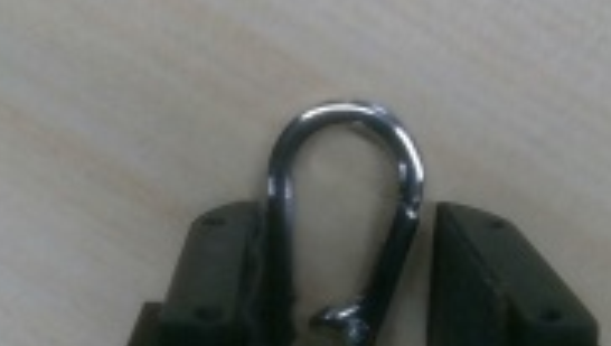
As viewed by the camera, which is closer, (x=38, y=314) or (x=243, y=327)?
(x=243, y=327)

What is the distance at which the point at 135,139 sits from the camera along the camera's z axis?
0.104m

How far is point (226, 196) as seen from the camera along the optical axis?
10.6cm

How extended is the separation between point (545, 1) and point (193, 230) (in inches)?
2.28

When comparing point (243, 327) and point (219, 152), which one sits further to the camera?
point (219, 152)

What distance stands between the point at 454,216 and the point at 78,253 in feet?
0.179

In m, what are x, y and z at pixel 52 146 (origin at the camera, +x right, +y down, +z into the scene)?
(-0.037, -0.004, 0.104)

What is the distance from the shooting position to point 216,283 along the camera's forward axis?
2.82 inches

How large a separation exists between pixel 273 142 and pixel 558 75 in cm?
4.1

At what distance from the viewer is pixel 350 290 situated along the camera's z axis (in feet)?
0.310

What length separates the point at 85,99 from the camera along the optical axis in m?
0.104

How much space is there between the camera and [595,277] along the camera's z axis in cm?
10.8

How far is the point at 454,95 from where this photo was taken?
4.10 inches

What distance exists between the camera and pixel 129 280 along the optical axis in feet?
0.351

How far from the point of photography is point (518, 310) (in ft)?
0.224

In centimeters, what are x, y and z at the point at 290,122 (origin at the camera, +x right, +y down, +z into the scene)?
(-0.2, -0.7, 10.4)

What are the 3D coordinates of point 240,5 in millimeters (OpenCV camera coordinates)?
(-9, -23, 102)

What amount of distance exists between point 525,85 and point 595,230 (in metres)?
0.024

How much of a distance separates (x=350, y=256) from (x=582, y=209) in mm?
35

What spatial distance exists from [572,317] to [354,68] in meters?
0.049
